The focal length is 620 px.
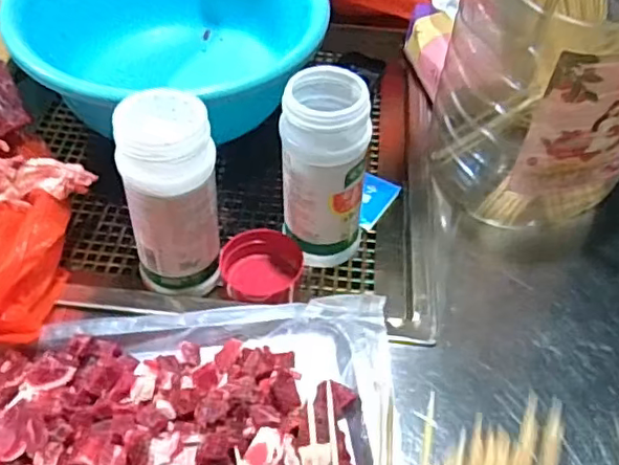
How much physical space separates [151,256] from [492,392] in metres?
0.260

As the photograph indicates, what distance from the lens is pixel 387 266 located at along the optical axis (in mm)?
518

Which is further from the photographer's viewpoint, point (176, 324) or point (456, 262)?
point (456, 262)

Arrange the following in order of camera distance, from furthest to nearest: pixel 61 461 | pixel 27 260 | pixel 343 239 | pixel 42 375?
pixel 343 239, pixel 27 260, pixel 42 375, pixel 61 461

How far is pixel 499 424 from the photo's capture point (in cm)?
41.2

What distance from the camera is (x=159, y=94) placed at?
0.411 m

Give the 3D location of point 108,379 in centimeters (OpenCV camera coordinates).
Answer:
(-12.5, 9.1, 38.6)

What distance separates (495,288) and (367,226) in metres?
0.121

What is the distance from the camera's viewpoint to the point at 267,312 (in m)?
0.446

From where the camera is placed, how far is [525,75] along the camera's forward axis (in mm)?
473

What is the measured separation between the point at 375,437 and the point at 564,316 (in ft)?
0.606

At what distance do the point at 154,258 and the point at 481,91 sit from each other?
0.280m

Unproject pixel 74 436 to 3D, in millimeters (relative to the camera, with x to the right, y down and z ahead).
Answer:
(-135, 117, 358)

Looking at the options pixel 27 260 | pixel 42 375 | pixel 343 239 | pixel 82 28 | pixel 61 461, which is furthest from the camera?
pixel 82 28

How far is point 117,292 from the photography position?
472 mm

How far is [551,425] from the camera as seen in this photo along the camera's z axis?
415 millimetres

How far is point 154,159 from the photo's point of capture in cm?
38.5

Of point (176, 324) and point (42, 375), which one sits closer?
point (42, 375)

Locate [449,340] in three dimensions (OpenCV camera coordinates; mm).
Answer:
(103, 79, 457)

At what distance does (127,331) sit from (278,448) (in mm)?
146

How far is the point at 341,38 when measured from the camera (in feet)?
2.348

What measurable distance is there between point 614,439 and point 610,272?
0.147 meters

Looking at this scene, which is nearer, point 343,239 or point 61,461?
point 61,461
